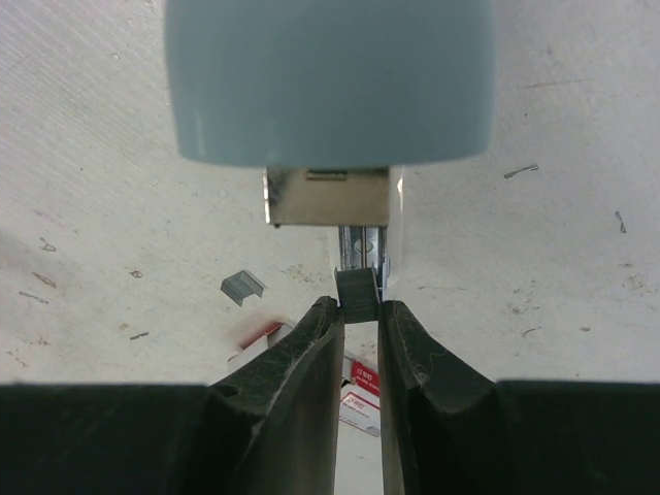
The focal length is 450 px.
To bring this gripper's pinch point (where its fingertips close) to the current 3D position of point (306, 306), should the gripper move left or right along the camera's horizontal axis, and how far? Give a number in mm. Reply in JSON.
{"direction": "left", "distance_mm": 21}

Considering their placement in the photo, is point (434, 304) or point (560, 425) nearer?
point (560, 425)

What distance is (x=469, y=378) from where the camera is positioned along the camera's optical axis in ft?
0.25

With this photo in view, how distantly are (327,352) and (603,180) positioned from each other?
133 mm

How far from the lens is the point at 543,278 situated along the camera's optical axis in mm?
197

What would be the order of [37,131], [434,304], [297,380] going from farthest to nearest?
[434,304] → [37,131] → [297,380]

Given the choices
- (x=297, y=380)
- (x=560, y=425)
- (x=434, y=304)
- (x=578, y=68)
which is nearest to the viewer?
(x=560, y=425)

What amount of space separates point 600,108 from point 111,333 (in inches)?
9.74

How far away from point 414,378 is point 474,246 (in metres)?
0.12

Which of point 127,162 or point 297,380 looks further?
point 127,162

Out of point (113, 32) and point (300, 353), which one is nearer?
point (300, 353)

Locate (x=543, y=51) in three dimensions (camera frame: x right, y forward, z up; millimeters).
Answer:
(66, 133, 61)

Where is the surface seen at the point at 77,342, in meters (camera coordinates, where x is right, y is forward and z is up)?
(-0.136, 0.253, -0.052)

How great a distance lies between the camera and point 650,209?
0.550 ft

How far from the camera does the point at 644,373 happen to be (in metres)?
0.24

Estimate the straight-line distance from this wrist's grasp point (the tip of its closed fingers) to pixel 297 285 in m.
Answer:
0.07

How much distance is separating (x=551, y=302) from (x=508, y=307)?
2.0 cm

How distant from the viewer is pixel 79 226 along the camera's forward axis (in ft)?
0.64

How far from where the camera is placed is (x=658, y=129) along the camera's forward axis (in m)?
0.14

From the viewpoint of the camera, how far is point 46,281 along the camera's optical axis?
0.22m

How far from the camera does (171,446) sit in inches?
1.23

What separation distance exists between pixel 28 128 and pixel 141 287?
0.271ft

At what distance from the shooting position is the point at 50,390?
35 mm

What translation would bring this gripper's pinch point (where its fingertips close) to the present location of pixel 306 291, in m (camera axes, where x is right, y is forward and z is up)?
(-0.021, 0.064, -0.003)

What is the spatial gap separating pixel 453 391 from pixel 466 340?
0.17 m

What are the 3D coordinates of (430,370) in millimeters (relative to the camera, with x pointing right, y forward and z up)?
(18, 80, -22)

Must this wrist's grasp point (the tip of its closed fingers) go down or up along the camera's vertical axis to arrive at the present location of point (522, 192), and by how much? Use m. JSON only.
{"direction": "up", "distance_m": 0.039}
